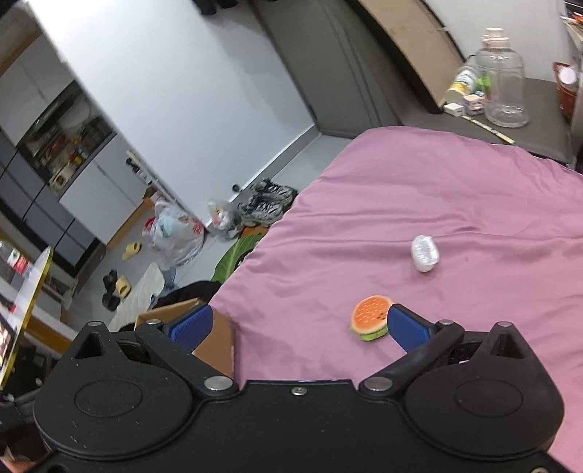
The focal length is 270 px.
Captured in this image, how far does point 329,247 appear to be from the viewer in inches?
16.53

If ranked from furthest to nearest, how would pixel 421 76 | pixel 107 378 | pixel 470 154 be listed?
1. pixel 421 76
2. pixel 470 154
3. pixel 107 378

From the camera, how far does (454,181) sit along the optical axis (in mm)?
383

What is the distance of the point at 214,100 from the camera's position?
1153 mm

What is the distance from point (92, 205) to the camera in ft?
5.987

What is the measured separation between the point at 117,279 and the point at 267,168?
1.382m

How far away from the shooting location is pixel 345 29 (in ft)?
1.574

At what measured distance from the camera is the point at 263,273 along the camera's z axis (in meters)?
0.458

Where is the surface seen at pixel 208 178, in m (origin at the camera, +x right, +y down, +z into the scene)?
(-0.462, -0.311, 1.307)

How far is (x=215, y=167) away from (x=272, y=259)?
1.007 m

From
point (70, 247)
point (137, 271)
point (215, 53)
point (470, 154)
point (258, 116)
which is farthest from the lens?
point (70, 247)

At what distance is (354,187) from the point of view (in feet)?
1.556

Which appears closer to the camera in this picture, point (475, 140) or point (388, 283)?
point (388, 283)

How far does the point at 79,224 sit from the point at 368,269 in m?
2.966

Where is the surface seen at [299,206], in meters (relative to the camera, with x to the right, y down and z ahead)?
(-0.001, -0.064, 0.519)

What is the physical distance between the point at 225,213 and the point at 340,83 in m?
0.850

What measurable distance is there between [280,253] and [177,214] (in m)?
1.042

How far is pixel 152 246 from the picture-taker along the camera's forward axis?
59.65 inches

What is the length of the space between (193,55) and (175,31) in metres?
0.166

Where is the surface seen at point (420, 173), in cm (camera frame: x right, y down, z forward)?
(20.4, -11.3, 42.2)

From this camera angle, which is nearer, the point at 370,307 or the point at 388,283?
the point at 370,307

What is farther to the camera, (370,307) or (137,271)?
(137,271)

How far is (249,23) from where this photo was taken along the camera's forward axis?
1.060 metres
